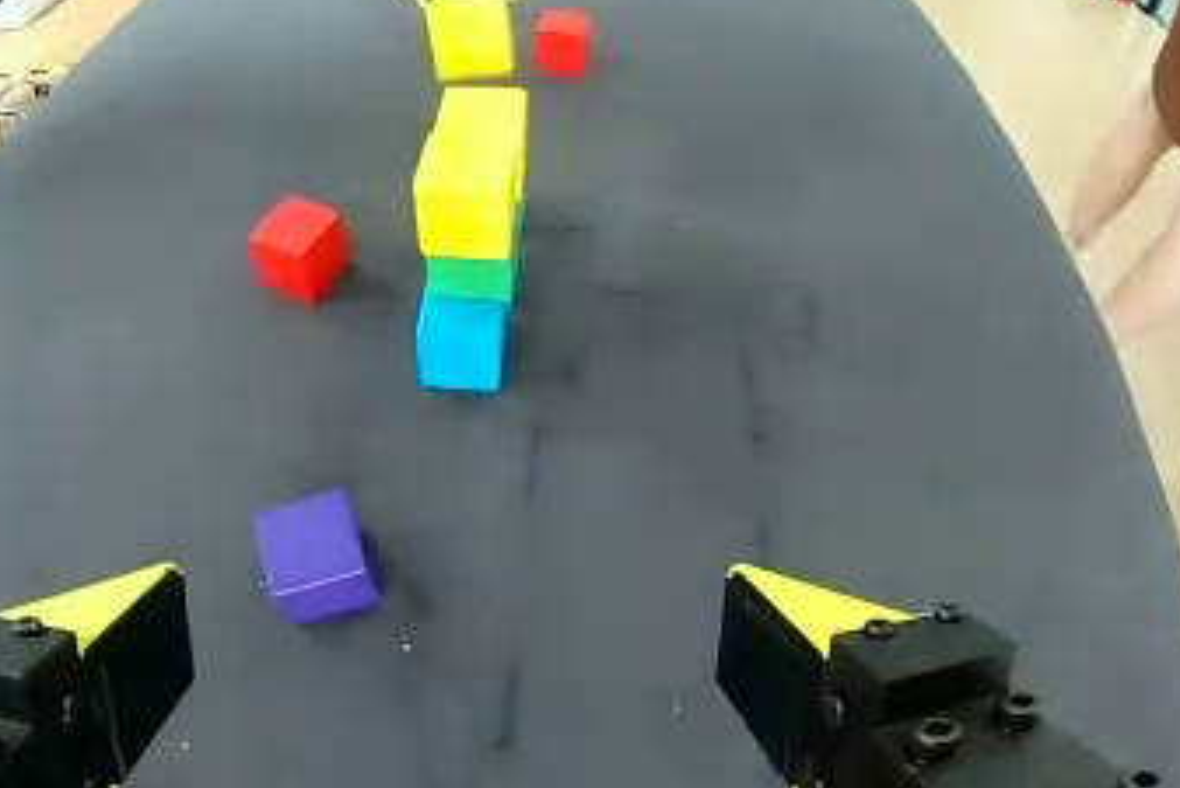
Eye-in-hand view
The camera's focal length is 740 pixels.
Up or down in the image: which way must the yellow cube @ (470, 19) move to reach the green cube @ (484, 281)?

down

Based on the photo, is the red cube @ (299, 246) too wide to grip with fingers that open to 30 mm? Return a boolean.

true

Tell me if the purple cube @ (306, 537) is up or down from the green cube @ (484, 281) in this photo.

down

